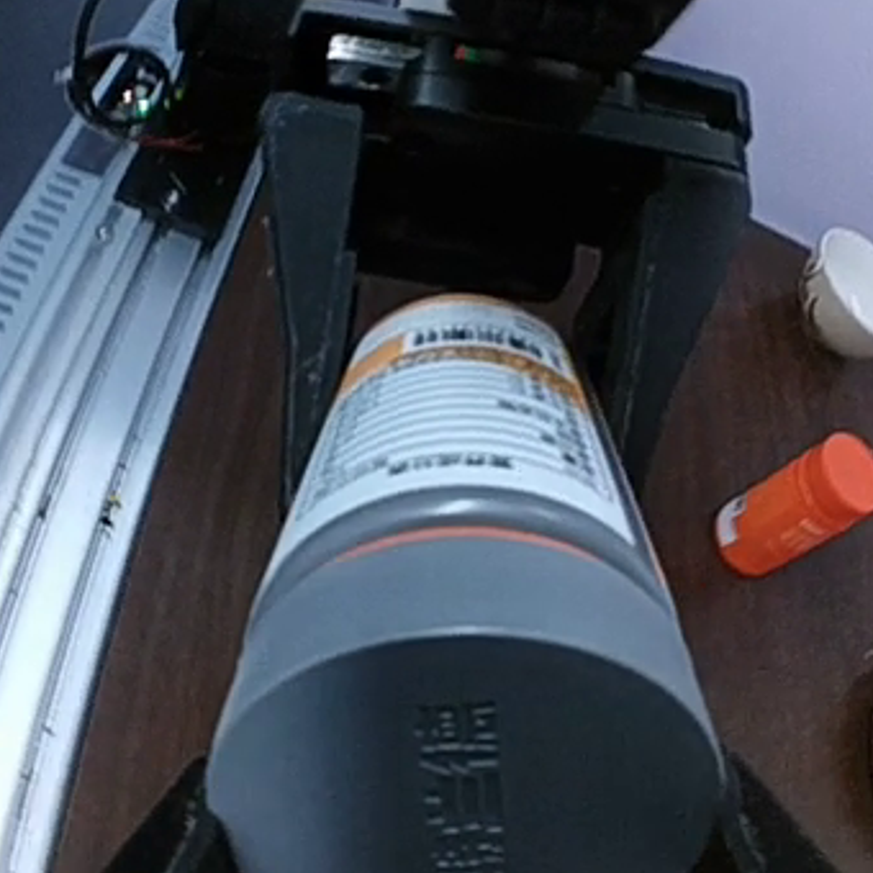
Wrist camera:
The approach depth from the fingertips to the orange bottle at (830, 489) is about 32.0 centimetres.
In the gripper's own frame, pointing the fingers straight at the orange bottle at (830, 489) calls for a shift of 21.1 centimetres right and 17.9 centimetres down.
